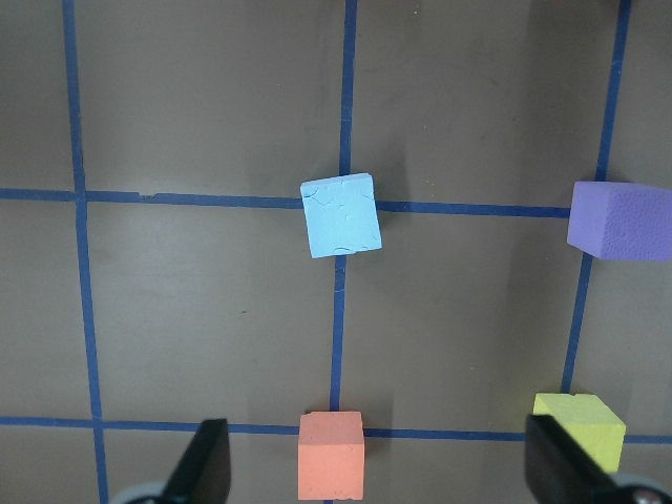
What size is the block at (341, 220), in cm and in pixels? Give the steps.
Physical size ~ 6.2 cm
Endpoints: (335, 178), (346, 253)
Apparent size = sqrt((346 - 335)**2 + (253 - 178)**2) = 76 px
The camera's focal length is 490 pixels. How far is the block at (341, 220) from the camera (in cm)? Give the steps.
Depth = focal length * physical size / apparent size = 490 * 6.2 / 76 = 40.0 cm
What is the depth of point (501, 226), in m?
0.465
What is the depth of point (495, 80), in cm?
43.4
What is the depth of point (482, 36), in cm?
42.6
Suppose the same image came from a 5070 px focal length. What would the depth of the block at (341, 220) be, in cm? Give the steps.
Depth = focal length * physical size / apparent size = 5070 * 6.2 / 76 = 413.6 cm
